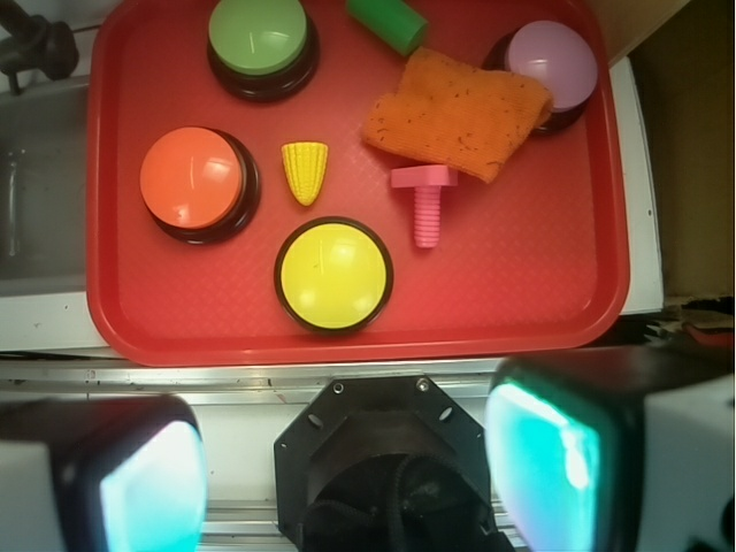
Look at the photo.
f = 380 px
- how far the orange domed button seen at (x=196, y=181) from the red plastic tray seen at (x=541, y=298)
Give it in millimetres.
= 269
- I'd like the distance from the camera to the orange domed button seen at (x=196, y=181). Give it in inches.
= 10.1
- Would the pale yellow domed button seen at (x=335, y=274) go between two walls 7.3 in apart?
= Yes.
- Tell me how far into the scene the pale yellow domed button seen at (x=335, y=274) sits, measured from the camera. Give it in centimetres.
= 25.3
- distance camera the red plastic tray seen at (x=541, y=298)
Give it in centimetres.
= 29.2
